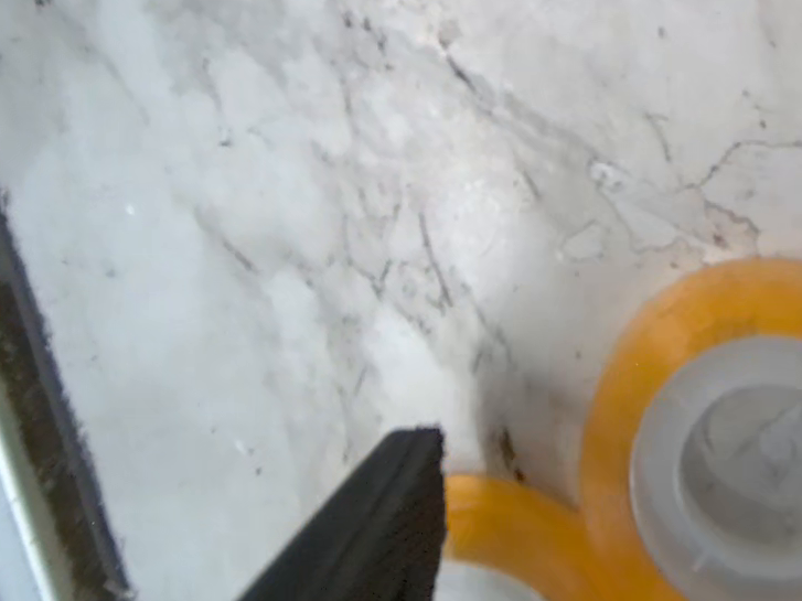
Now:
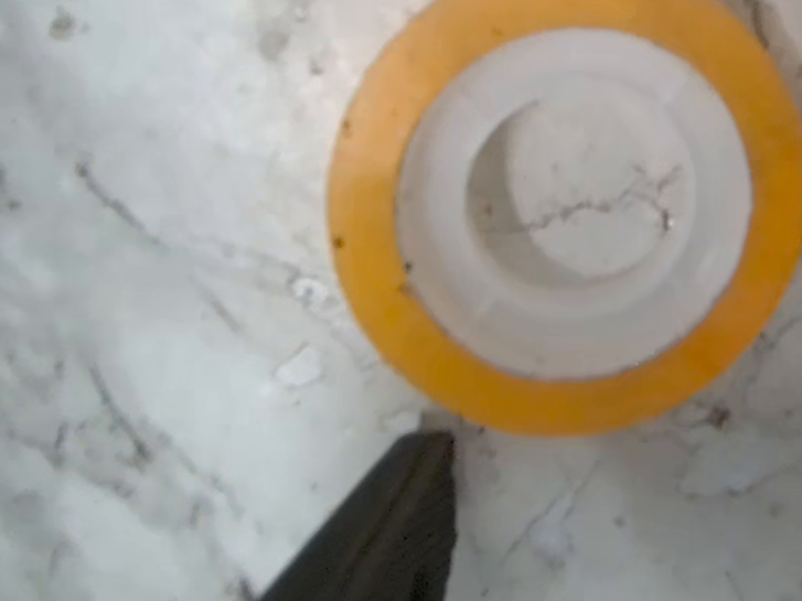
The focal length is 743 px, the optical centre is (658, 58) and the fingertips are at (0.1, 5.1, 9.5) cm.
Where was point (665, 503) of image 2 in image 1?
out of view
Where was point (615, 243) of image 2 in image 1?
out of view
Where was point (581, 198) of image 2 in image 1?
out of view
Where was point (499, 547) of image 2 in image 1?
[729, 445]
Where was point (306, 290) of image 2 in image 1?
[600, 173]
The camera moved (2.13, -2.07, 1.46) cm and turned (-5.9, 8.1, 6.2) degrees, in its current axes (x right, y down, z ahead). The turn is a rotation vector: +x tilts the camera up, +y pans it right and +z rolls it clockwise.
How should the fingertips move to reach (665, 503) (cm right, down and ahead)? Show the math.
Same point in image 1: out of view, so can't triangulate
Depth ≈ 10.1 cm
Right of the camera ≈ 0.1 cm
Down from the camera ≈ 5.7 cm
From the fingertips = (right, down, depth) − fingertips = (0.1, 5.7, 10.1) − (0.1, 5.1, 9.5) = (0.0, 0.6, 0.6) cm
Between the fingers? yes
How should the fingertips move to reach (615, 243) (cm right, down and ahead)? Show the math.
Same point in image 1: out of view, so can't triangulate
Depth ≈ 9.5 cm
Right of the camera ≈ -0.6 cm
Down from the camera ≈ 2.2 cm
From the fingertips = (right, down, depth) − fingertips = (-0.6, 2.2, 9.5) − (0.1, 5.1, 9.5) = (-0.7, -2.9, 0.0) cm
Between the fingers? no
